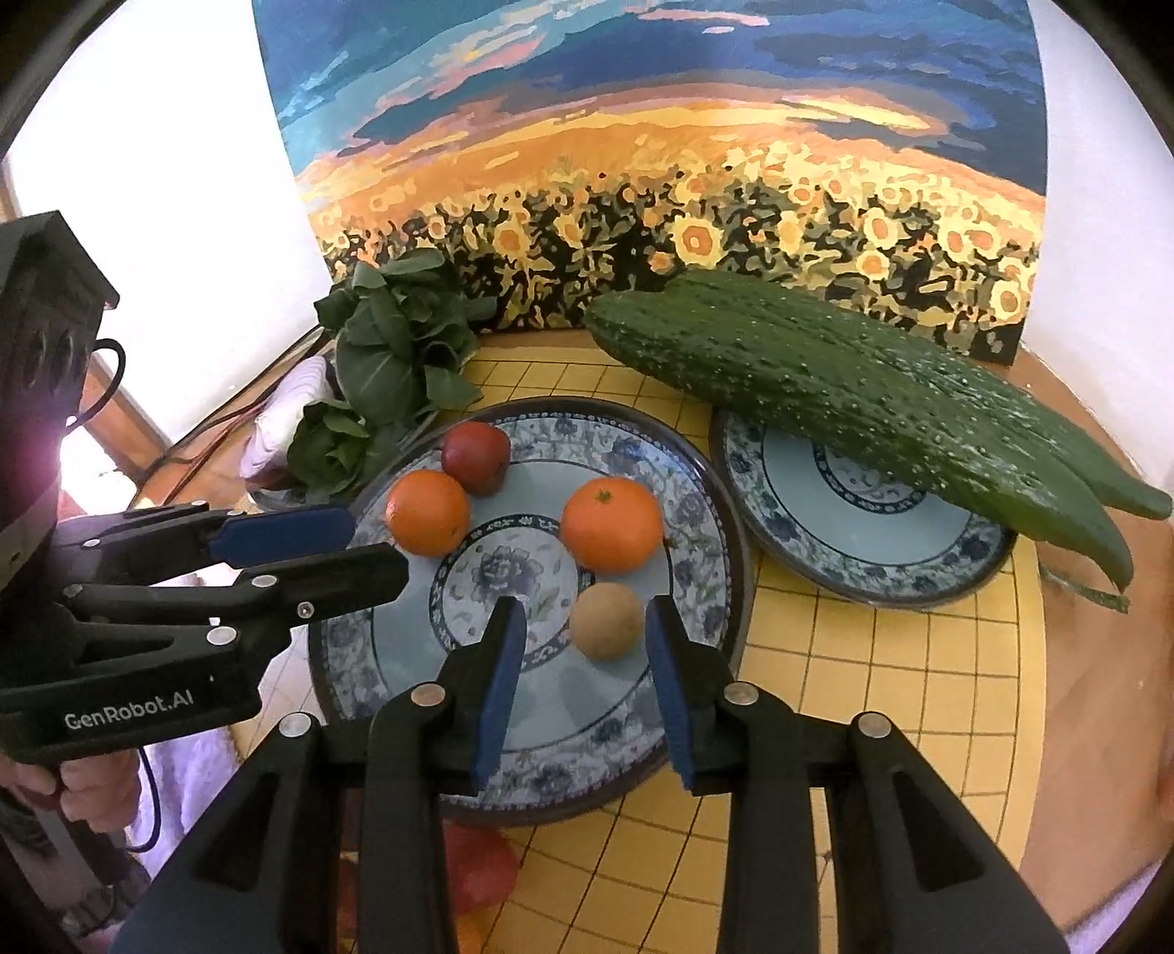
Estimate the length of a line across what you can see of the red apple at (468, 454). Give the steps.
True size ≈ 3.0 cm
Endpoints: (441, 444), (507, 469)
Apparent size = √((507 - 441)² + (469 - 444)²) = 71 px
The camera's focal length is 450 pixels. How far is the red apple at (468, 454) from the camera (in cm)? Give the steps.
Depth = focal length × true size / apparent size = 450 × 3.0 / 71 = 19.0 cm
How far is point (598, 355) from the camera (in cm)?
25.0
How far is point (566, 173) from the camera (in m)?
0.20
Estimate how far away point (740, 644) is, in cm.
12.1
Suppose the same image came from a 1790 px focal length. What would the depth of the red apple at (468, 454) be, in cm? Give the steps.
Depth = focal length × true size / apparent size = 1790 × 3.0 / 71 = 75.6 cm
